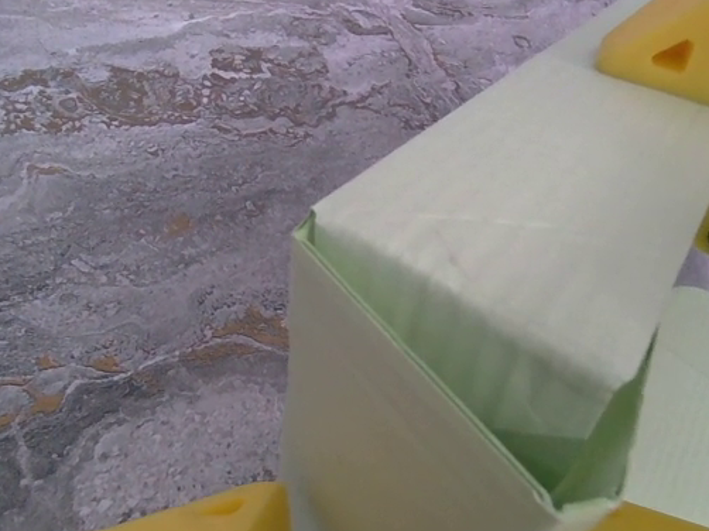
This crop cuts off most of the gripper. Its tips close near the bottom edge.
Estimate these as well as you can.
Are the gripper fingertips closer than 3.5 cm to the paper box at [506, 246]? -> No
